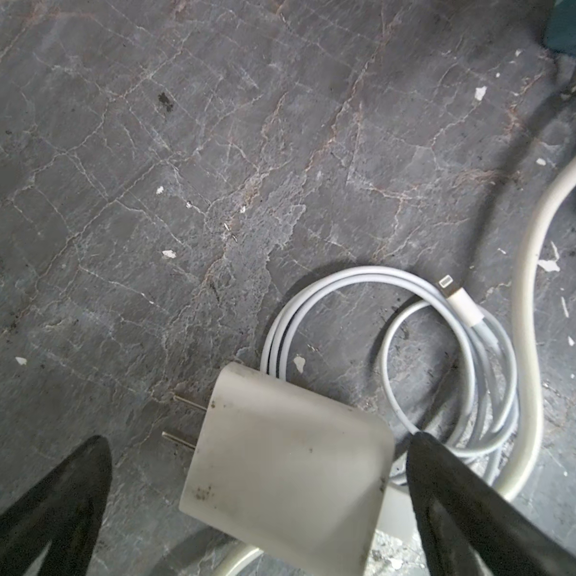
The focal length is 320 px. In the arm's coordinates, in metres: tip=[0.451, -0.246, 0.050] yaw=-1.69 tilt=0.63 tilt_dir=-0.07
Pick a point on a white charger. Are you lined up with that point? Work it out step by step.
White charger: at (285, 468)
Where the gripper would land if lowered vertically: (258, 445)
Gap right in the picture ≈ 0.008 m
Gap up in the picture ≈ -0.007 m
Picture right, in the arm's axes = (cos(yaw), sin(yaw)) = (cos(-1.69), sin(-1.69)) = (-0.119, -0.993)
Picture up, in the arm's axes = (-sin(yaw), cos(yaw)) = (0.993, -0.119)
Move = gap right * picture right + gap up * picture up = 0.008 * (-0.119, -0.993) + (-0.007) * (0.993, -0.119) = (-0.008, -0.007) m
Goal = tip + move = (0.451, -0.246) + (-0.008, -0.007) = (0.443, -0.253) m
Length of the move = sqrt((-0.008)^2 + (-0.007)^2) = 0.011 m
Lined up (within 0.02 m)? 0.011 < 0.02, so yes
